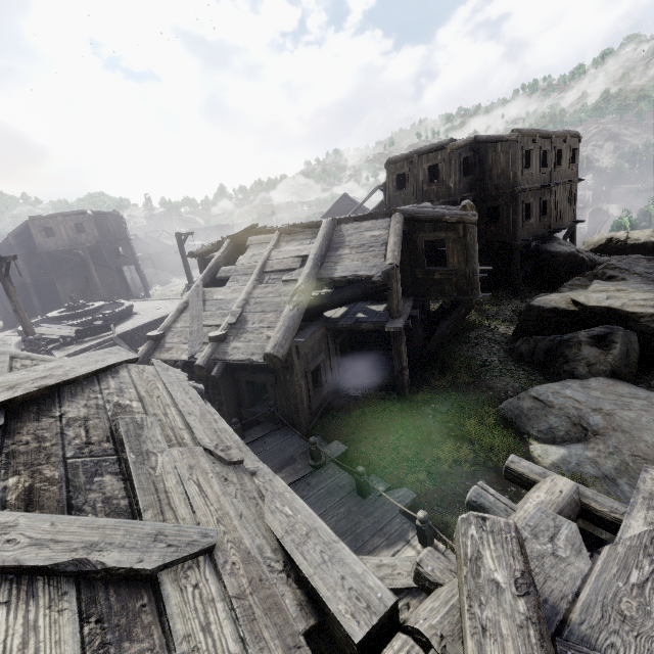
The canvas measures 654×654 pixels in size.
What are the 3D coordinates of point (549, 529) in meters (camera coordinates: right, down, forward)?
(1.85, 1.69, 2.72)

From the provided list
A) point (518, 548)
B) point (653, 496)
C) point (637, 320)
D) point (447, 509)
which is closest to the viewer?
point (518, 548)

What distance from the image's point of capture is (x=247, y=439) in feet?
30.0

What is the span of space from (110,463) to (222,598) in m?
1.53

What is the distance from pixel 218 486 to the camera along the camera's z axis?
10.2 feet

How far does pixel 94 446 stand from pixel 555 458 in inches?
342

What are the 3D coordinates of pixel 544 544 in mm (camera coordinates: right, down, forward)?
(1713, 1713, 2580)

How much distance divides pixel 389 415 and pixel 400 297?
3.57m

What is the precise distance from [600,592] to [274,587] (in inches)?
89.5

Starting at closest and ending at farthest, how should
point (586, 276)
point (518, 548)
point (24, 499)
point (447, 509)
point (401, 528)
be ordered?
1. point (518, 548)
2. point (24, 499)
3. point (401, 528)
4. point (447, 509)
5. point (586, 276)

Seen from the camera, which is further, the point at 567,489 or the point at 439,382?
the point at 439,382

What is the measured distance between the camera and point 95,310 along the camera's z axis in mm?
20734

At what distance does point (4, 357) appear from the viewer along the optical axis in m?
3.64

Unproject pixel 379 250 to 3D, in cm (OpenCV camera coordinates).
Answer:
(161, -232, 998)

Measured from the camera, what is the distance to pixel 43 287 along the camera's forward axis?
37875mm

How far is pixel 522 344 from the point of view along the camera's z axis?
39.3 feet

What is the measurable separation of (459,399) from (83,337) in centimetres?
1902

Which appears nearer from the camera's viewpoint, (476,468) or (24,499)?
(24,499)

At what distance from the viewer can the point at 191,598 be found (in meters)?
2.10

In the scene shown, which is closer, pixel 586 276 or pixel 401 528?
pixel 401 528

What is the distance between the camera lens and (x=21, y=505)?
7.36 ft

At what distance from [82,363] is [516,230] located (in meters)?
20.4

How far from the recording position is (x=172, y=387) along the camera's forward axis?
14.9 feet
